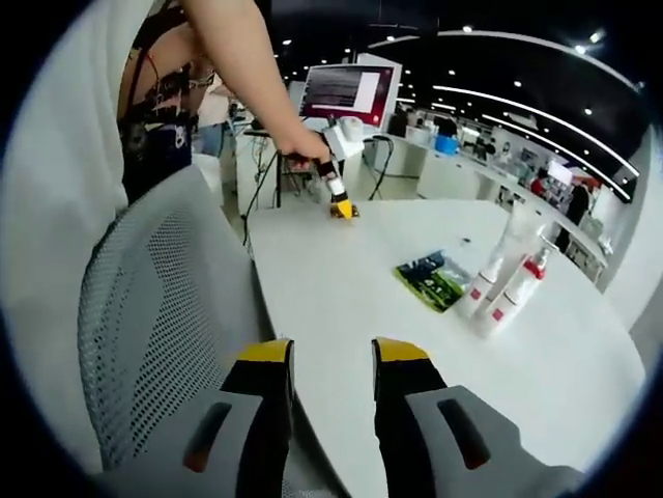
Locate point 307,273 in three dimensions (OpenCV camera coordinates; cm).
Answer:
(-4.0, 4.4, 33.6)

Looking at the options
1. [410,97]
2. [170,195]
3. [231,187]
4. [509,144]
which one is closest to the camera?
[170,195]

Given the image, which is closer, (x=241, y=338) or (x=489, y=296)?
(x=241, y=338)

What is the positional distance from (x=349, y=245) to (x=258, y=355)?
0.337m

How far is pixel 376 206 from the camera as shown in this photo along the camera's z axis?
1.926 ft

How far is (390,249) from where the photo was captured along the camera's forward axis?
418 millimetres

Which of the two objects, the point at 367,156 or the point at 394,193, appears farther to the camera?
the point at 367,156

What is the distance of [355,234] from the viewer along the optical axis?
0.448 meters

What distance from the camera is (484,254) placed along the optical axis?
455 millimetres

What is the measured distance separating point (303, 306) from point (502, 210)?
3.626ft

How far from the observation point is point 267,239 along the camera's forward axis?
399 mm

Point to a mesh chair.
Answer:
[155,311]

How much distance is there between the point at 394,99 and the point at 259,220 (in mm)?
4556

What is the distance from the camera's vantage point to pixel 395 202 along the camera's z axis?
2.078 ft

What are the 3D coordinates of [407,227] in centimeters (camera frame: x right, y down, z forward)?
(18.1, -4.1, 51.0)

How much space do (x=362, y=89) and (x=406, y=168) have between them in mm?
3389

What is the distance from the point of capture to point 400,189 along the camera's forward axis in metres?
3.087

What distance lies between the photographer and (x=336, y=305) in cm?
28.9
